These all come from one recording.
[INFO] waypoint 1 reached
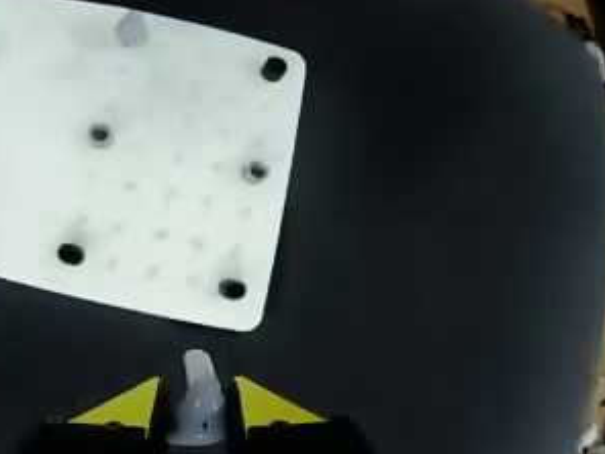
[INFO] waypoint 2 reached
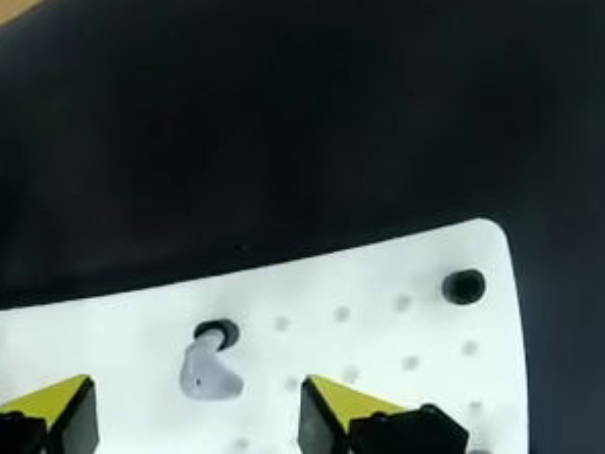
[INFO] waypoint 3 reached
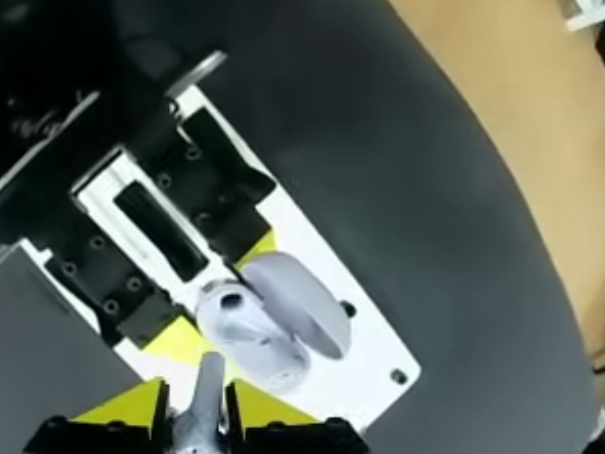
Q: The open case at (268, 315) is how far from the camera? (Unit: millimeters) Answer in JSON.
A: {"answer_mm": 149}
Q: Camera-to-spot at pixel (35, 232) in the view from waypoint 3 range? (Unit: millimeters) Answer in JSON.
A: {"answer_mm": 125}
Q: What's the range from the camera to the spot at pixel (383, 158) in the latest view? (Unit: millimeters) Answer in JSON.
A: {"answer_mm": 327}
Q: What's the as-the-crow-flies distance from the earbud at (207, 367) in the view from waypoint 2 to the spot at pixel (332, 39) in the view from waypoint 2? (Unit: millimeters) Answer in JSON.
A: {"answer_mm": 127}
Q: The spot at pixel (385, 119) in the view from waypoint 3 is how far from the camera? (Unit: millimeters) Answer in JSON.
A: {"answer_mm": 327}
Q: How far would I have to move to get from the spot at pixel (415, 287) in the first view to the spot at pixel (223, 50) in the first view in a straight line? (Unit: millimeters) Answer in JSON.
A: {"answer_mm": 182}
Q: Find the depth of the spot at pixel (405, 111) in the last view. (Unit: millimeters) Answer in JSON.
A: {"answer_mm": 333}
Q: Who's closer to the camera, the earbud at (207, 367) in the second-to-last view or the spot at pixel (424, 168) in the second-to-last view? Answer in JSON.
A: {"answer": "earbud at (207, 367) in the second-to-last view"}
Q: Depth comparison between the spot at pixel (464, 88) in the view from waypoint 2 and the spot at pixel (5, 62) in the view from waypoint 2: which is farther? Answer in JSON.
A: {"answer": "spot at pixel (5, 62) in the view from waypoint 2"}
